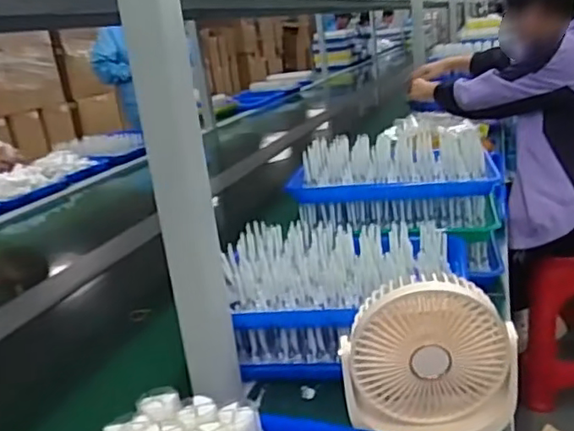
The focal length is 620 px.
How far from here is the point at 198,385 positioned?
656 mm

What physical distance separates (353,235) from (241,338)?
0.196 metres

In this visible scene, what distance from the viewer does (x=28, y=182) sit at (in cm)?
175.4

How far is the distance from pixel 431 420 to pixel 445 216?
40.0cm

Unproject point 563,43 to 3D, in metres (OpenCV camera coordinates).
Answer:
(0.659, -0.410, 1.436)

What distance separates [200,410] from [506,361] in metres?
0.280

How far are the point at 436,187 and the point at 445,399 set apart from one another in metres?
0.403

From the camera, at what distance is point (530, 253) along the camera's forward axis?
157.9 centimetres

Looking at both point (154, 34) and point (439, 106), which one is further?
point (439, 106)

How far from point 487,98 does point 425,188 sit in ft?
2.444

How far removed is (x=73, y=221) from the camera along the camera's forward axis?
2175 mm

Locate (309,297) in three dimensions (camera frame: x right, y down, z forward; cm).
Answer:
(2.7, 9.5, 71.6)

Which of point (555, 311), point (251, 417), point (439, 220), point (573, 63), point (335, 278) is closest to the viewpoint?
point (251, 417)

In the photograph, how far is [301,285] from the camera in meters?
0.719

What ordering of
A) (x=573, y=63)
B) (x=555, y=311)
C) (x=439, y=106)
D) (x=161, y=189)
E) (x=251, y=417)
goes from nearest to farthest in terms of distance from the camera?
(x=251, y=417), (x=161, y=189), (x=573, y=63), (x=555, y=311), (x=439, y=106)

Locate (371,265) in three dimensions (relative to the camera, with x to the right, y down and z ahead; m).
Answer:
(0.100, 0.059, 0.727)

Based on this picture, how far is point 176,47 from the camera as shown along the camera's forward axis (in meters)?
0.574

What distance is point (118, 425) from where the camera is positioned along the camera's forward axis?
1.770ft

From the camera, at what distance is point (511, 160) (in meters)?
1.641

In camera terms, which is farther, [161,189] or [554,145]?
[554,145]

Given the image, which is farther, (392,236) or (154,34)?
(392,236)

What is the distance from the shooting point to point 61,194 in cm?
182.5

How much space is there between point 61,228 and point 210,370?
5.532 feet
